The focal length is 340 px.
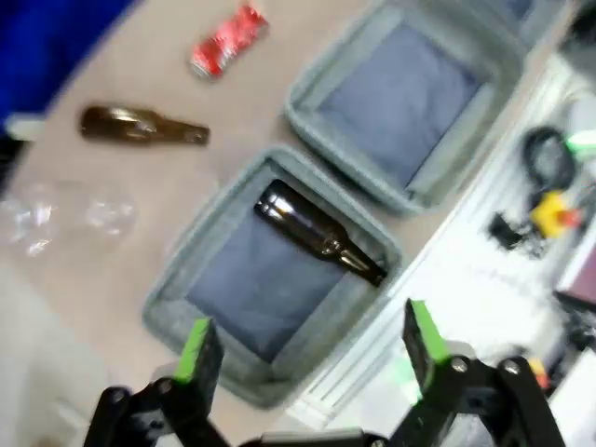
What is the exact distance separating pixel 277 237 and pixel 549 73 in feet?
2.52

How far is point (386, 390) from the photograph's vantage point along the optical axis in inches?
23.44

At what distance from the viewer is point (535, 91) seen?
0.60 meters

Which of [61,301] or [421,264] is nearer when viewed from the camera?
[61,301]

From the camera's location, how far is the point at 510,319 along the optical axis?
0.62 metres

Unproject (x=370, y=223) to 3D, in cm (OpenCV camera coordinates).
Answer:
(8.4, -0.7, 38.7)

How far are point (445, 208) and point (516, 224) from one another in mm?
281

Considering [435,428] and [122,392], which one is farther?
[122,392]

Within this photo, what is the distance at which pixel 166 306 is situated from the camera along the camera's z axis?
43.2 centimetres

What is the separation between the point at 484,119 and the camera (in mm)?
405

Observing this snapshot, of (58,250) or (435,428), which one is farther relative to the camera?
(58,250)

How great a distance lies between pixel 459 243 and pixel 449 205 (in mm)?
177

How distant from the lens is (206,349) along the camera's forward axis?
12.3 centimetres

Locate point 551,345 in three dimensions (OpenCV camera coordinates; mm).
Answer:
(616, 282, 620)

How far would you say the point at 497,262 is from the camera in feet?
2.00

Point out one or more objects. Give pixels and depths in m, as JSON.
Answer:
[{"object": "red can", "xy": [225, 42], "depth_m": 0.401}]

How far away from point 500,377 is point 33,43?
697 millimetres

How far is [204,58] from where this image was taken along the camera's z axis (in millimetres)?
394
